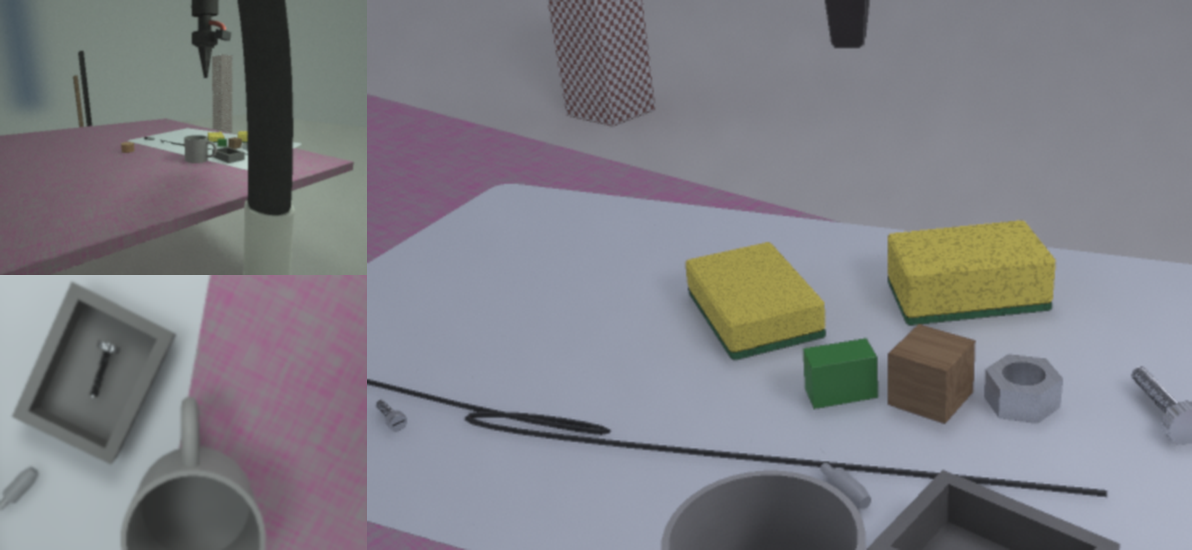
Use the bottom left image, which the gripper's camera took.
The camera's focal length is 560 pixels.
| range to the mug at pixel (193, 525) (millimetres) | 375 |
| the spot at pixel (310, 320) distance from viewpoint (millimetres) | 363 |
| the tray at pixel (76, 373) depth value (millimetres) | 369 |
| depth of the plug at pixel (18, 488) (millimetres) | 370 |
